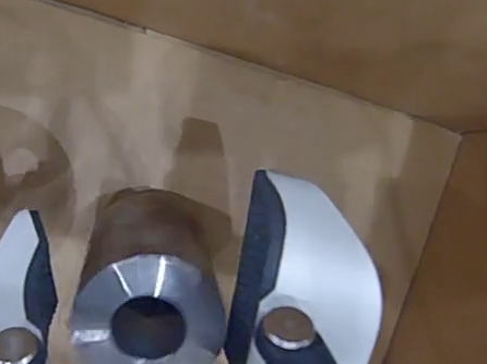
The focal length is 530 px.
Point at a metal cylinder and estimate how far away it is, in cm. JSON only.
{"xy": [151, 312], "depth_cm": 11.7}
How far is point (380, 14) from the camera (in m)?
0.104
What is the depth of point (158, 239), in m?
0.123
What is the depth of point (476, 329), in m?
0.156
